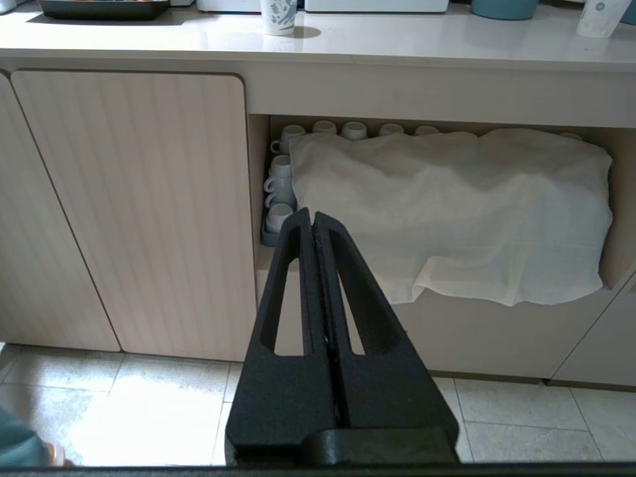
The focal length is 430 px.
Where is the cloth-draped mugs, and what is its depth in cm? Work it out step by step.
Pixel: (446, 211)
Edge pixels: (445, 295), (449, 132)
Apparent span = √((449 − 445)² + (295 − 132)²) = 163 px
Actual span ≈ 38.0 cm
Distance from the camera = focal length × actual span ÷ apparent span = 430 × 38.0 ÷ 163 = 100.2 cm
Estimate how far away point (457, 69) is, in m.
0.668
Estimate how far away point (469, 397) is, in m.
1.194
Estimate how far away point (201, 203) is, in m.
0.873
